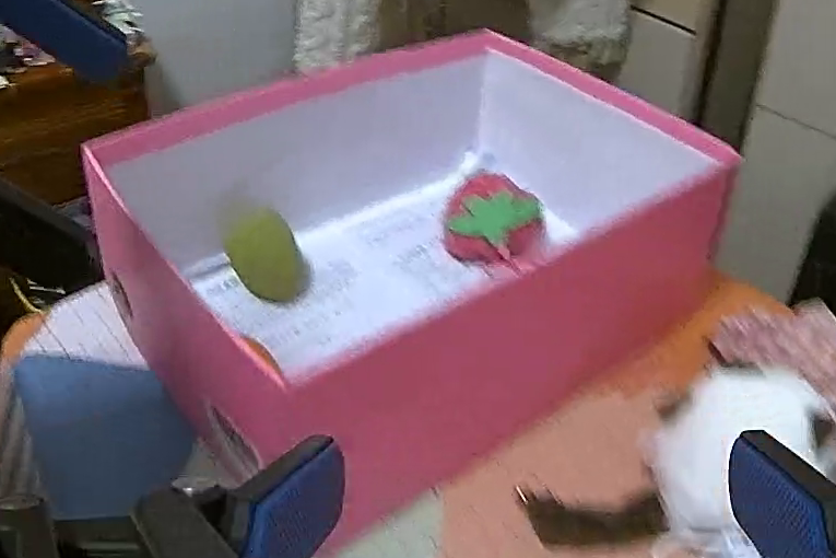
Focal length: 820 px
Input: Hauling the green soft ball over to the red strawberry plush, which side of the green soft ball is the trailing side, left or right?
Output: left
Input: If the red strawberry plush and the green soft ball swapped places, which one would move rightward in the picture, the green soft ball or the red strawberry plush?
Output: the green soft ball
